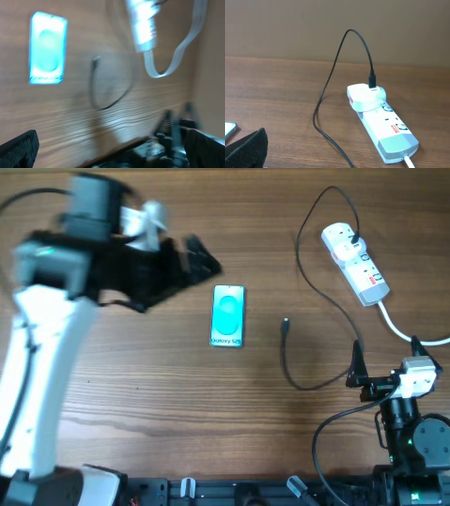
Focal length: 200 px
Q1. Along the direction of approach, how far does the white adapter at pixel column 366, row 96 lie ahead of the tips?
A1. 239 mm

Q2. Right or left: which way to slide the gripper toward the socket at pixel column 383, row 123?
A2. right

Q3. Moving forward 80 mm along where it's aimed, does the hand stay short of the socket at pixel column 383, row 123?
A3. yes

